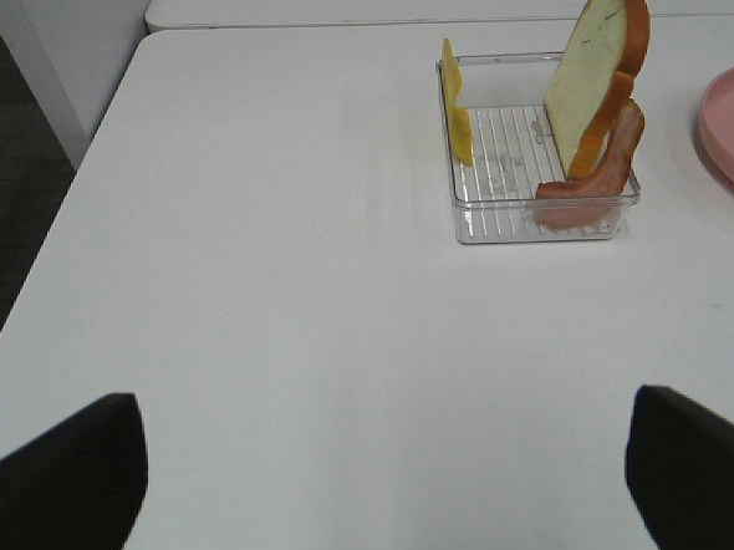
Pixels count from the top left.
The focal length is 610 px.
Q1. Is the target, the bread slice at (591,86), left or right of where the fingers are?
A1. right

Q2. How much further along its pointing direction must the tool tip go to reach the level of the bread slice at (591,86) in m? Leave out the unit.
A2. 0.397

